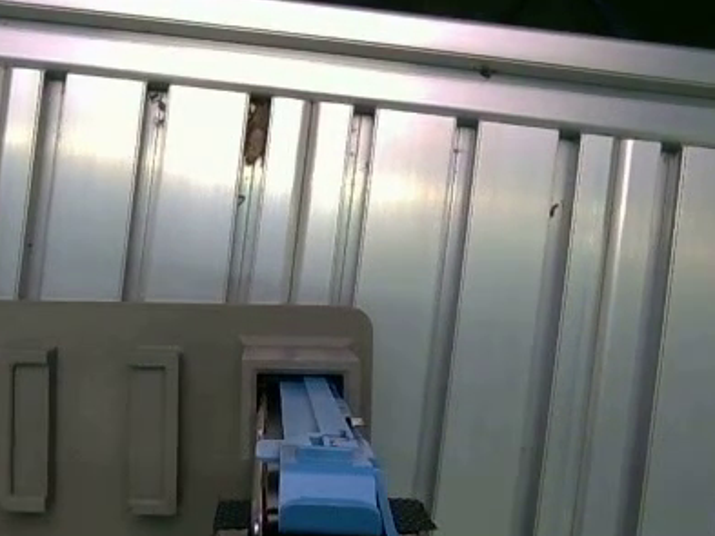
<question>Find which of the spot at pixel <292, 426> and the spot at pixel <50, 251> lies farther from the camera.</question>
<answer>the spot at pixel <50, 251></answer>
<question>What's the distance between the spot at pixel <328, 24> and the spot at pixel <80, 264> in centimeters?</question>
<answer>13.2 cm</answer>
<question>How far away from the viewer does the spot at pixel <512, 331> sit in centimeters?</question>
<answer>28.9 cm</answer>
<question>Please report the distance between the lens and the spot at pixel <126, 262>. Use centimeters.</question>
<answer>27.0 cm</answer>
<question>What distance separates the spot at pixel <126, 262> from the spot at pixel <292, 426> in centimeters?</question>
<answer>12.5 cm</answer>
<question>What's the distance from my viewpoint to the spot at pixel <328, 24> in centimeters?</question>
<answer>27.5 cm</answer>
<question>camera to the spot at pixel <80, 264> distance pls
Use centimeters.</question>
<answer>26.7 cm</answer>
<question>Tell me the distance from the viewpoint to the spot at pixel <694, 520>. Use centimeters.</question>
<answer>29.8 cm</answer>
